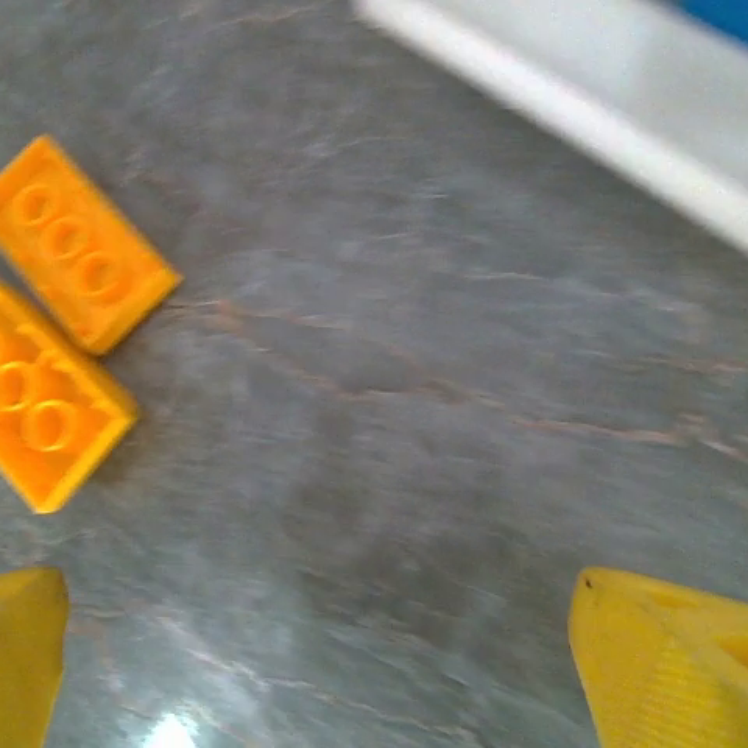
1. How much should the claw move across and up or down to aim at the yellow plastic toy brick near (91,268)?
left by 2.6 inches, then up by 0.9 inches
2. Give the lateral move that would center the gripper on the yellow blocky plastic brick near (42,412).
left by 2.8 inches
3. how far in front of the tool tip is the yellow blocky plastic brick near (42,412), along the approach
2.6 inches
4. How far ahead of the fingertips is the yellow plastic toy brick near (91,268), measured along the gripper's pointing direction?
3.9 inches
